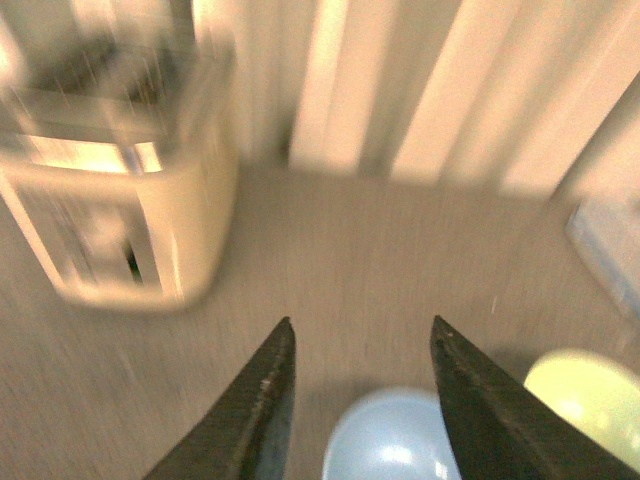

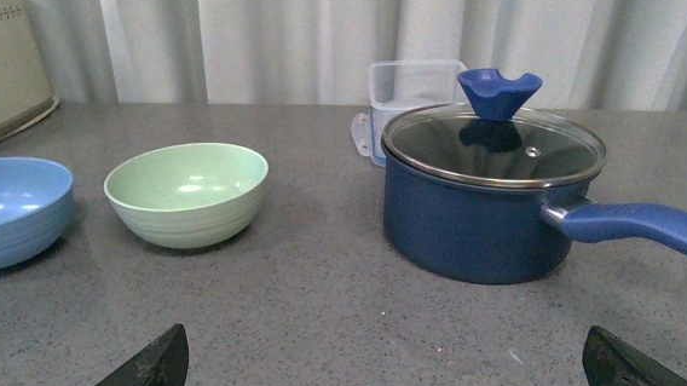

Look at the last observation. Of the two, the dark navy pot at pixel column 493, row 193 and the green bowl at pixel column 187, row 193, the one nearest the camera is the dark navy pot.
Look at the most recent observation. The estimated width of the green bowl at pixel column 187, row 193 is 11 cm.
